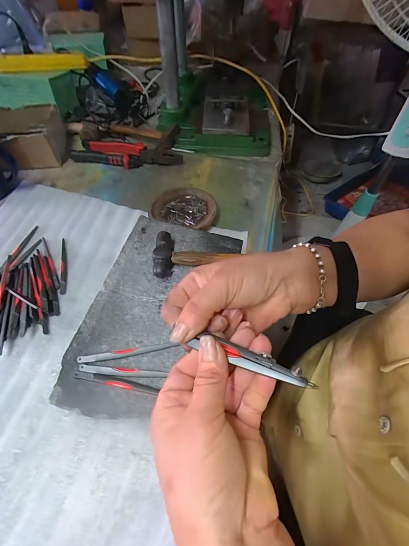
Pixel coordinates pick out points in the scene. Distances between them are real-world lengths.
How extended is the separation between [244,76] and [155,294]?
25.91 inches

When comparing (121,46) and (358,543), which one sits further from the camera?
(121,46)

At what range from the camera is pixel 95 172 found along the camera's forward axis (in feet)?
1.79

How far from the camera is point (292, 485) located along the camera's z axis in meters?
0.30

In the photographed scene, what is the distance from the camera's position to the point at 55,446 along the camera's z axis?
27.6 centimetres

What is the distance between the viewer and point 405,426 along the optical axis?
192 mm

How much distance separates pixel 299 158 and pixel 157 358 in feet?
4.67

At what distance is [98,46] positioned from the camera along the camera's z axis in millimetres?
741

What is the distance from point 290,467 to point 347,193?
1.26 metres

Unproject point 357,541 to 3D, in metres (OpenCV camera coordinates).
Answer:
(0.130, 0.227, 0.230)

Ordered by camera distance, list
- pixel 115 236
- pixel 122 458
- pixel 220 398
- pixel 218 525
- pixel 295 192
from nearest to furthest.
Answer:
pixel 218 525 → pixel 220 398 → pixel 122 458 → pixel 115 236 → pixel 295 192

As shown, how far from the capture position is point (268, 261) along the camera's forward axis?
219 mm

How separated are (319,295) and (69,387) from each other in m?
0.25

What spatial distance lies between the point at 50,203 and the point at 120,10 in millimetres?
776

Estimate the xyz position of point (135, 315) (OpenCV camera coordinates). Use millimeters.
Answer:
(-77, 47, 301)

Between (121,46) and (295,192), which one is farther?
(295,192)

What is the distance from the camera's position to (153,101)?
76.4cm

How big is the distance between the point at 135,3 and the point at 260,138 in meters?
0.62

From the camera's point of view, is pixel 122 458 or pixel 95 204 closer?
pixel 122 458

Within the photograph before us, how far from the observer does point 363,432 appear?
21.8 centimetres

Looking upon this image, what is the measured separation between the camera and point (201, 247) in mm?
357

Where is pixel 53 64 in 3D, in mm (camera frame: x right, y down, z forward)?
(-334, -459, 596)

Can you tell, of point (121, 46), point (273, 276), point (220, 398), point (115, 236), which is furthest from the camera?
point (121, 46)
